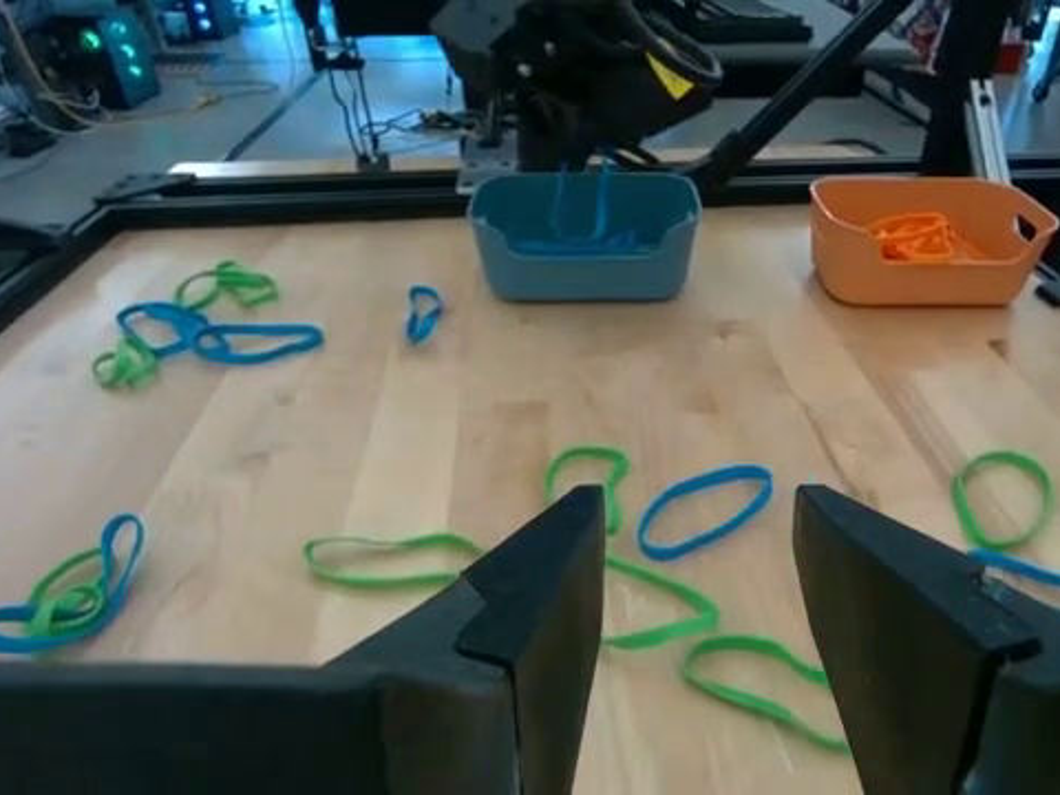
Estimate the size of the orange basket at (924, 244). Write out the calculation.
Real span ≈ 15.2 cm
Edge pixels: (813, 240), (1050, 240)
Span in the image = 1050 − 813 = 237 px
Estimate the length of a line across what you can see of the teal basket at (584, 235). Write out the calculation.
Real span ≈ 14.2 cm
Edge pixels: (476, 238), (694, 233)
Span in the image = √((694 − 476)² + (238 − 233)²) = 218 px
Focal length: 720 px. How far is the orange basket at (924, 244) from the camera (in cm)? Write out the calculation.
Distance from the camera = focal length × real span ÷ span in the image = 720 × 15.2 ÷ 237 = 46.2 cm
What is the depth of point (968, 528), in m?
0.321
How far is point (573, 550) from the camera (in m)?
0.081
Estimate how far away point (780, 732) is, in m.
0.243
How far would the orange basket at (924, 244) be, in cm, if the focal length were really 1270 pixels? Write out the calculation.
Distance from the camera = focal length × real span ÷ span in the image = 1270 × 15.2 ÷ 237 = 81.5 cm
